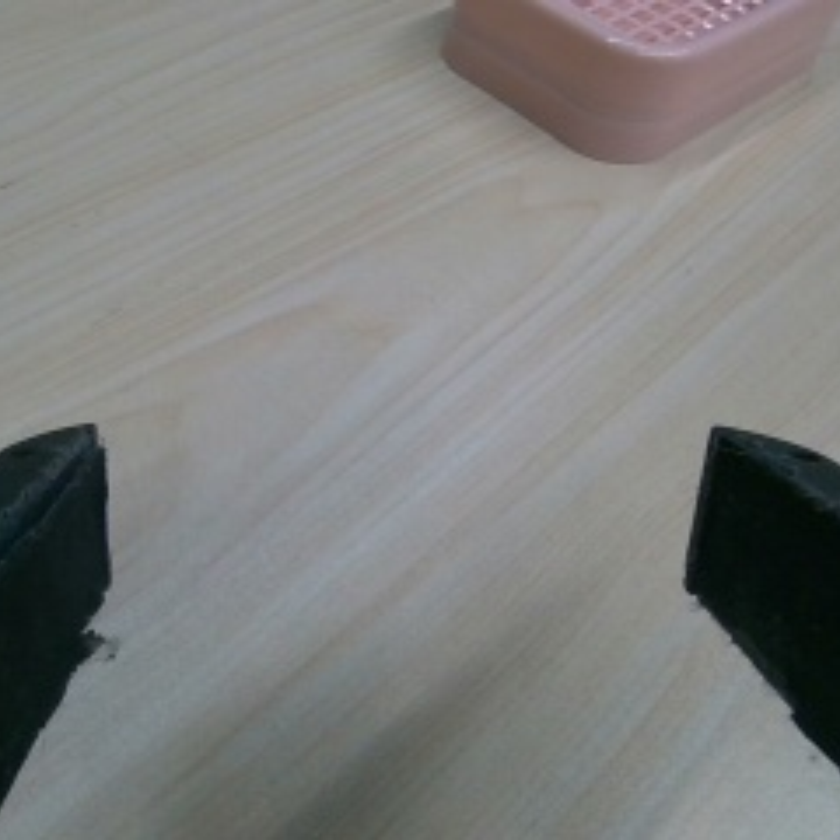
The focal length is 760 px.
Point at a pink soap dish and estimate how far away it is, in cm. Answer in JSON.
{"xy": [624, 71], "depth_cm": 21.0}
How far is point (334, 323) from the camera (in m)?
0.187
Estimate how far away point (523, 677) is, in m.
0.140
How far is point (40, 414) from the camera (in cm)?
16.7
